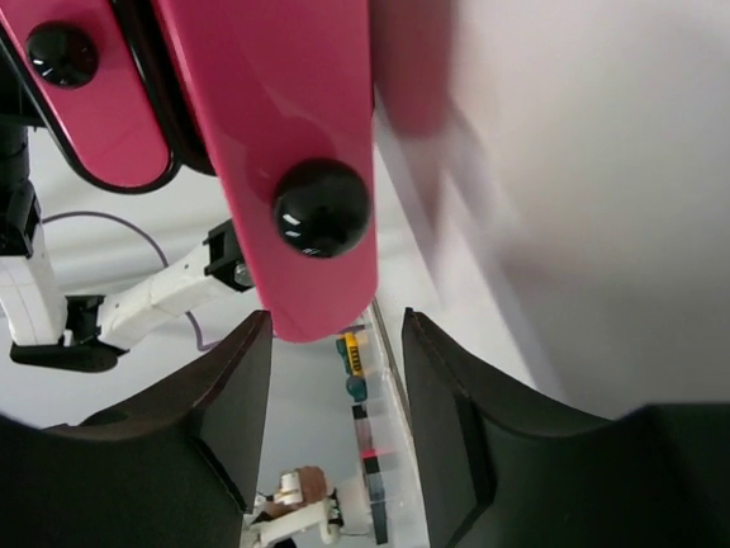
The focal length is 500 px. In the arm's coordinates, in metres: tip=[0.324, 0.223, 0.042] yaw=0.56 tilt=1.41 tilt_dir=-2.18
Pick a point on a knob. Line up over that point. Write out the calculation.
Knob: at (321, 207)
Where the gripper would land: (504, 290)
Gap right in the image ≈ -0.030 m
Gap up in the image ≈ 0.018 m
Image right, in the arm's axes = (cos(yaw), sin(yaw)) = (cos(0.56), sin(0.56)) = (0.847, 0.531)
Image up, in the arm's axes = (-sin(yaw), cos(yaw)) = (-0.531, 0.847)
Move = gap right × image right + gap up × image up = -0.030 × (0.847, 0.531) + 0.018 × (-0.531, 0.847) = (-0.035, -0.001) m
New position = tip + move = (0.324, 0.223) + (-0.035, -0.001) = (0.289, 0.222) m
Distance to move = √((-0.035)² + (-0.001)²) = 0.035 m
Lined up before moving (within 0.02 m)? 0.035 ≥ 0.02, so no
